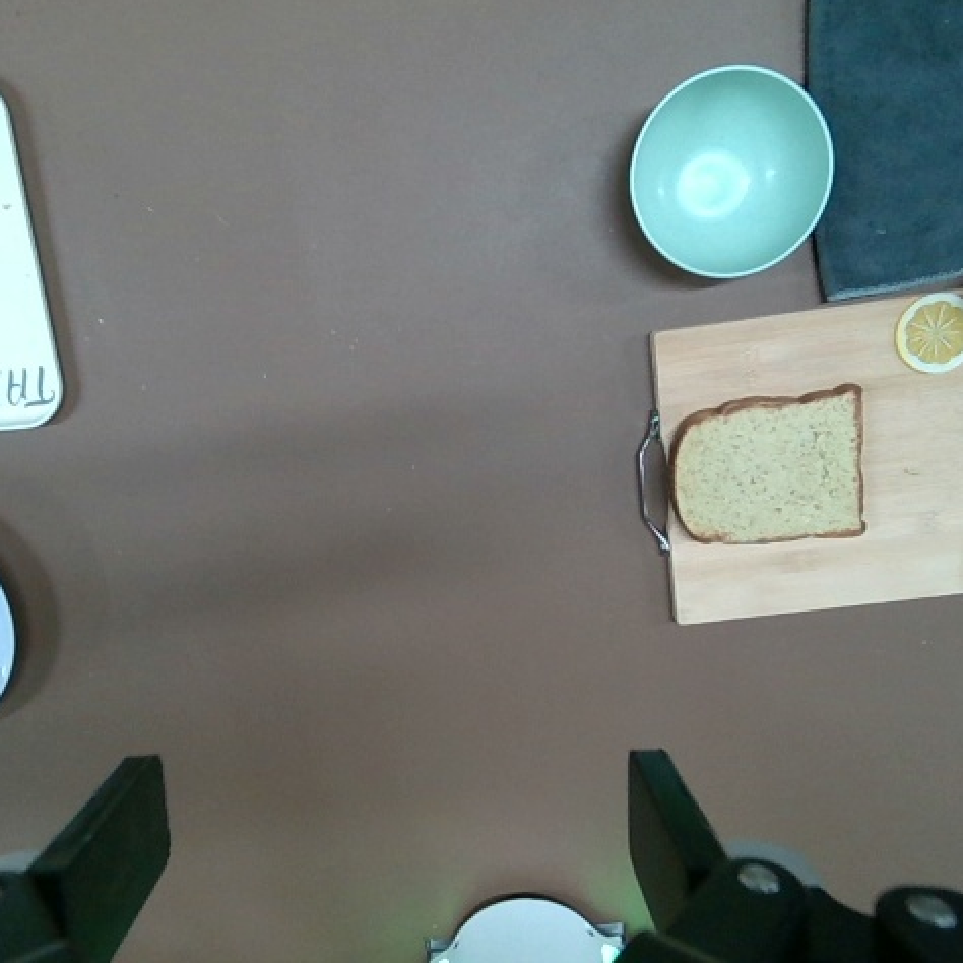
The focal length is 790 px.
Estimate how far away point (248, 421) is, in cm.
62.5
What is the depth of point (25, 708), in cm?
69.4
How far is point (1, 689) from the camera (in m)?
0.656
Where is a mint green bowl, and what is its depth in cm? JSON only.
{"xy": [734, 159], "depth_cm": 55.4}
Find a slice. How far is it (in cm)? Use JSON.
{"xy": [764, 466], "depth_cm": 59.1}
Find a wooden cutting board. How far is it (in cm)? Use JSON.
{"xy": [923, 419], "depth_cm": 58.9}
